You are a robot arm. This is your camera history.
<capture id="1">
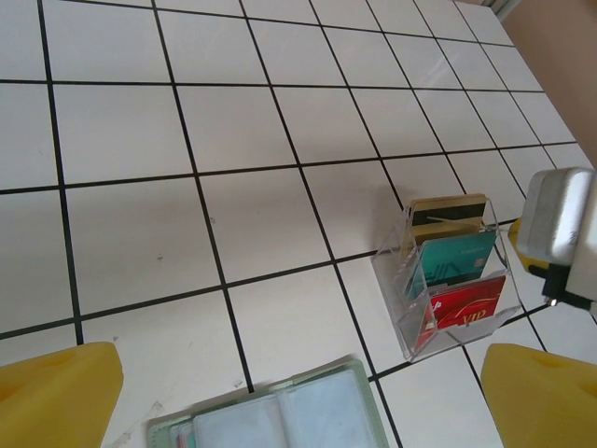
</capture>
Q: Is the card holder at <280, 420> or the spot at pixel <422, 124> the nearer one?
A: card holder at <280, 420>
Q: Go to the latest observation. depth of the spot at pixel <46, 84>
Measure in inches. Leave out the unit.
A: 11.8
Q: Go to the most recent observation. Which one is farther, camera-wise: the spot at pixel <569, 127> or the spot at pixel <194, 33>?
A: spot at pixel <569, 127>
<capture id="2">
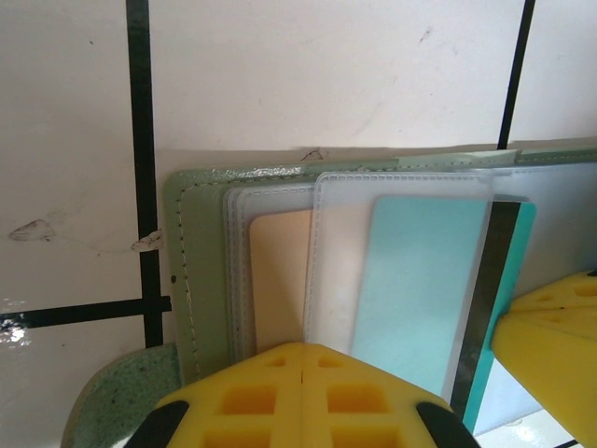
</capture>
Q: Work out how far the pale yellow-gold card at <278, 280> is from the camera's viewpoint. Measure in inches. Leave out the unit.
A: 3.4
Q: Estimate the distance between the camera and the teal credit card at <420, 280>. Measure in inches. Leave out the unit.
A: 4.0
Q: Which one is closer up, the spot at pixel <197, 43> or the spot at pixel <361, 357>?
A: spot at pixel <197, 43>
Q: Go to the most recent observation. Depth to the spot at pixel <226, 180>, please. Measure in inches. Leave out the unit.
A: 3.2
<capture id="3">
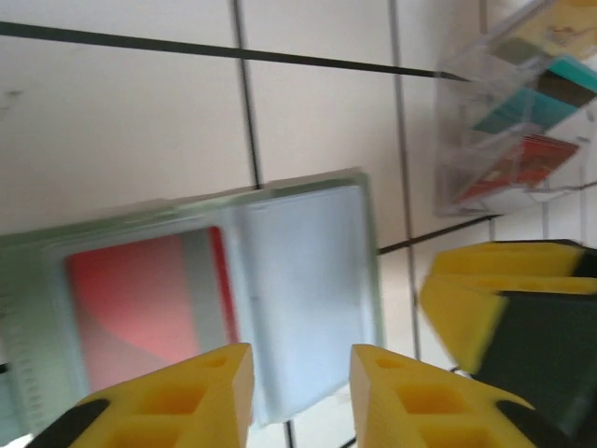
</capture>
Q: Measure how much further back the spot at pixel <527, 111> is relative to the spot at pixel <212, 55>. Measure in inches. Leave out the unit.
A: 2.1
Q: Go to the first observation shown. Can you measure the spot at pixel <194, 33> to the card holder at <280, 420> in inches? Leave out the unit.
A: 14.6
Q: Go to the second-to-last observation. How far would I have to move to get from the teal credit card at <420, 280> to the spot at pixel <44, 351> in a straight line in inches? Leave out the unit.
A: 3.6
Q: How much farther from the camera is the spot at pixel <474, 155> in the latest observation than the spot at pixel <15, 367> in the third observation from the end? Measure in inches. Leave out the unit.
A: 5.7
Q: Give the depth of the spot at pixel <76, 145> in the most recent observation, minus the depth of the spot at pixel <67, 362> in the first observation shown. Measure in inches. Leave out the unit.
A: 1.6
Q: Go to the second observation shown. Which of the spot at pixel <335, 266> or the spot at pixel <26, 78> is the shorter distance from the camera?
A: spot at pixel <26, 78>
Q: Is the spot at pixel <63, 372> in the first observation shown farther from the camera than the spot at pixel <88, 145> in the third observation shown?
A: no
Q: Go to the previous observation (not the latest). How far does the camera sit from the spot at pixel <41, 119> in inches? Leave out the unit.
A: 2.6
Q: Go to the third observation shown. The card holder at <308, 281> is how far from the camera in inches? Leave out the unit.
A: 6.8
